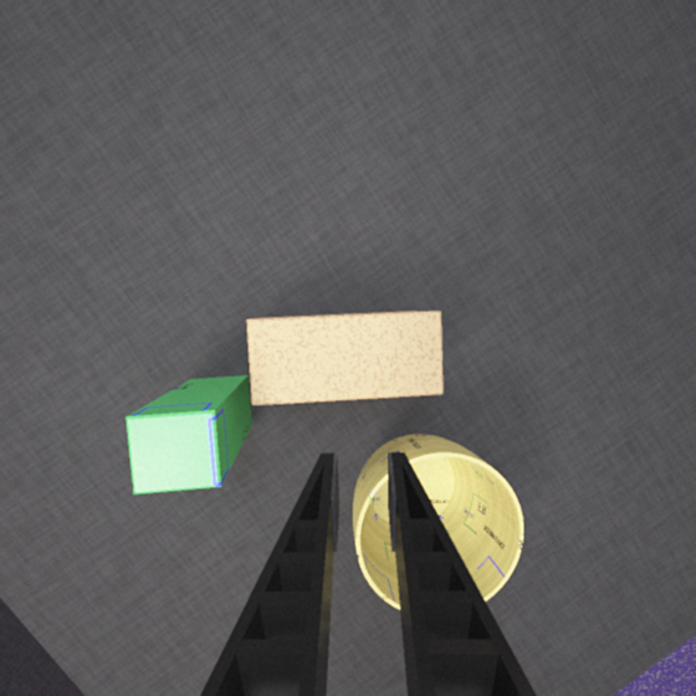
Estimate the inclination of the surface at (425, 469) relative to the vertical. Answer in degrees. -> 90 deg.
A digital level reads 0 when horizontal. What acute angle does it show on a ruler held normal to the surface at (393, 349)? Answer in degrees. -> 90 deg.
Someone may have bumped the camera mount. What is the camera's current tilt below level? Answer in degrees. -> 83 deg.
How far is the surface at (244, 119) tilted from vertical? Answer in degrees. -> 90 deg.
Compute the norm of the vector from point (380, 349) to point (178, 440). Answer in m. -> 0.078 m.
